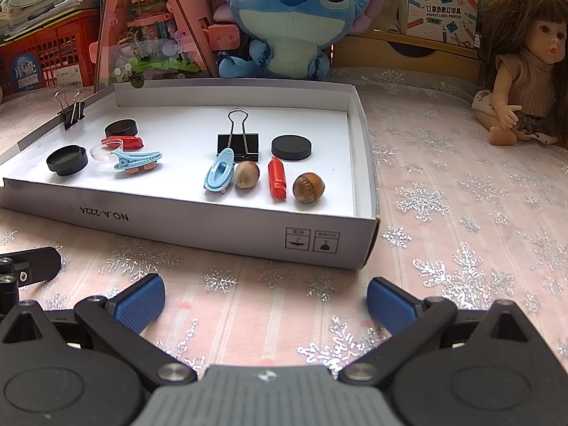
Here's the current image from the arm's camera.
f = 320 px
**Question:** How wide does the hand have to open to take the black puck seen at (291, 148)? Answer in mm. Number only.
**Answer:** 32

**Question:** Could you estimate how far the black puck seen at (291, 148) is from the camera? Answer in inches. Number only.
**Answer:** 10.1

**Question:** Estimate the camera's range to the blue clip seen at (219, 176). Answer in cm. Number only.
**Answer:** 22.1

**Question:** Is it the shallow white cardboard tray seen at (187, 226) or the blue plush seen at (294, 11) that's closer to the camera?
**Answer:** shallow white cardboard tray

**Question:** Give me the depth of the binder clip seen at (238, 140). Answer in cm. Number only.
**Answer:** 25.2

